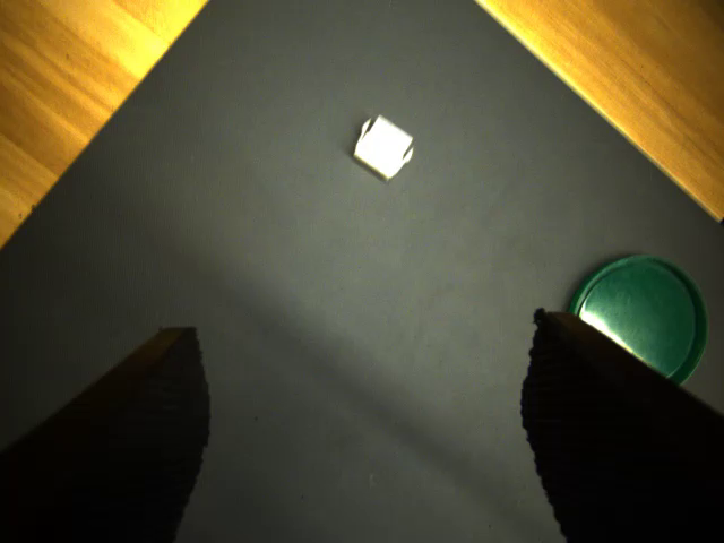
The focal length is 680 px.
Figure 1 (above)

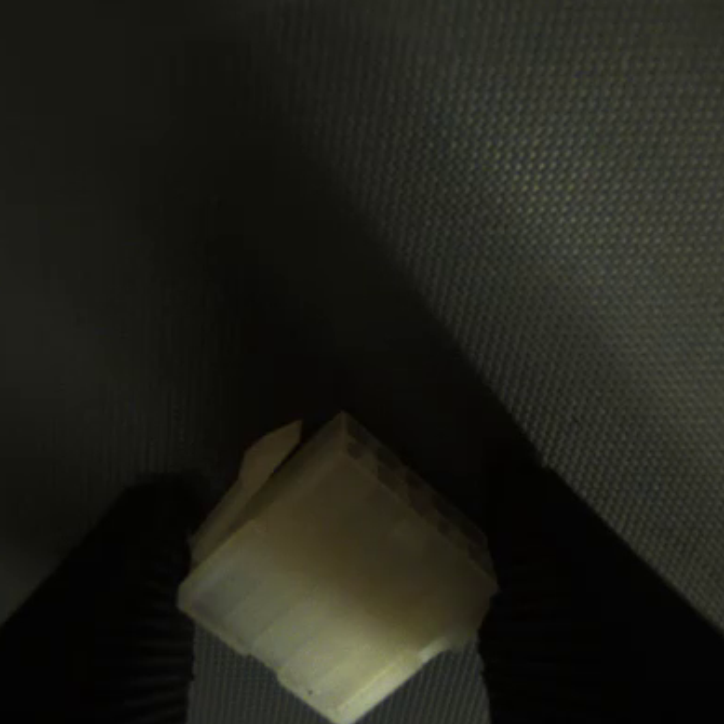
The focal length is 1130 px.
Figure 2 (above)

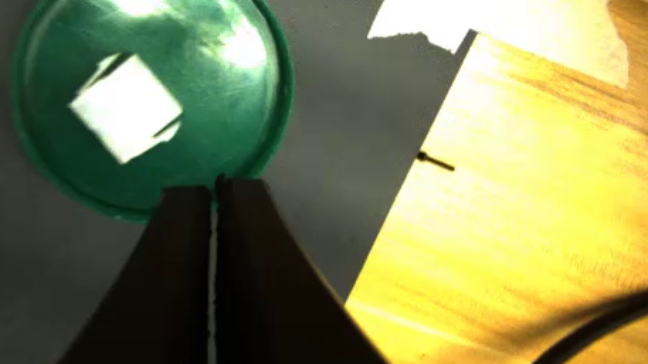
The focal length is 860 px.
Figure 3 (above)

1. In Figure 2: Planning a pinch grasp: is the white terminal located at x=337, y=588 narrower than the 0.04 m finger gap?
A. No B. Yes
B
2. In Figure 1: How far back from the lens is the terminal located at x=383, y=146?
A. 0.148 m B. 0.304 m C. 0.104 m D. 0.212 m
B
